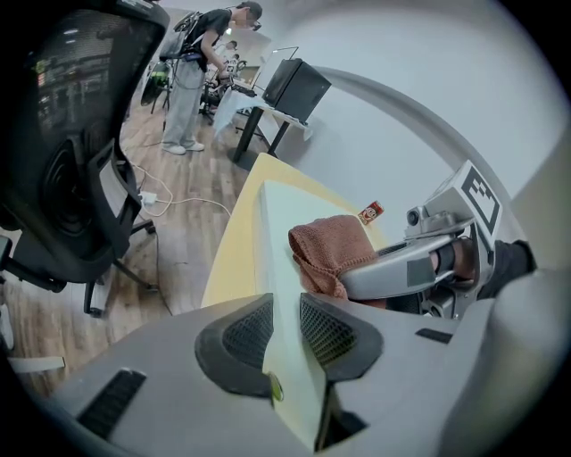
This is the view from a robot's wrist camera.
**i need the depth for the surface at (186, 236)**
81.0cm.

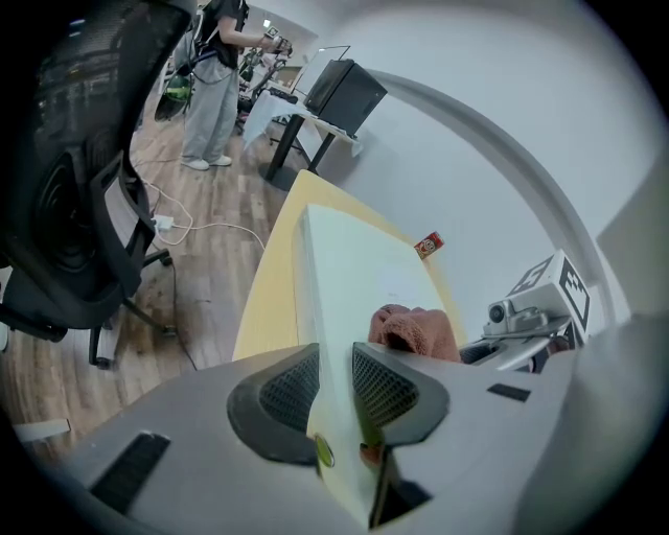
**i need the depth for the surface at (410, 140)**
101.6cm.

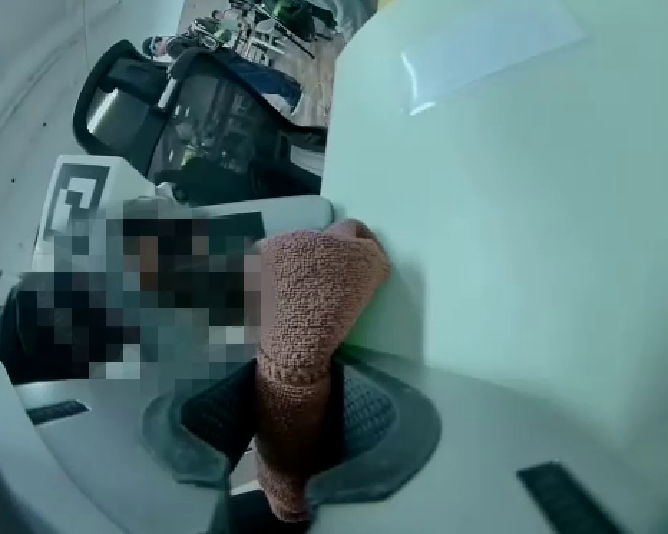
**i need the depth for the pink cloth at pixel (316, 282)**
8.1cm.

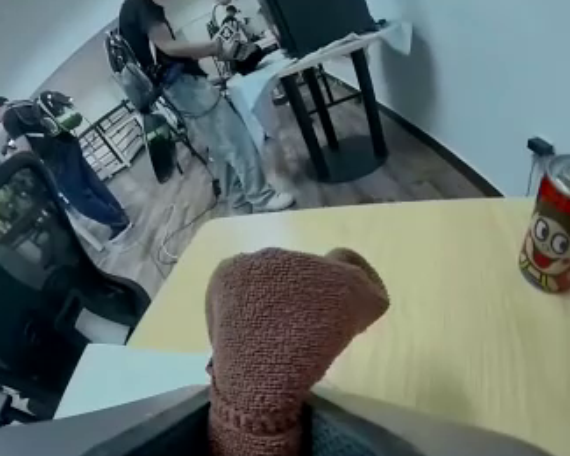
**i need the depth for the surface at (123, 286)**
76.3cm.

